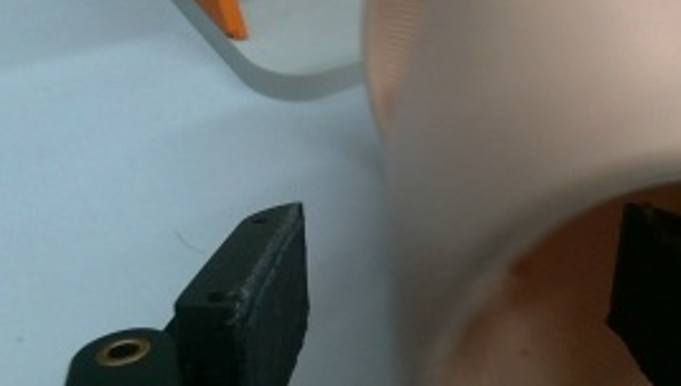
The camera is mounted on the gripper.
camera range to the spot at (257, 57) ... 21.1 centimetres
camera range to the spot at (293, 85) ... 20.8 centimetres
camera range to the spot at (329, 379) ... 14.0 centimetres
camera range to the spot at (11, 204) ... 17.1 centimetres
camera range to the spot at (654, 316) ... 8.0 centimetres
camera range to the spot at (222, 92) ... 21.2 centimetres
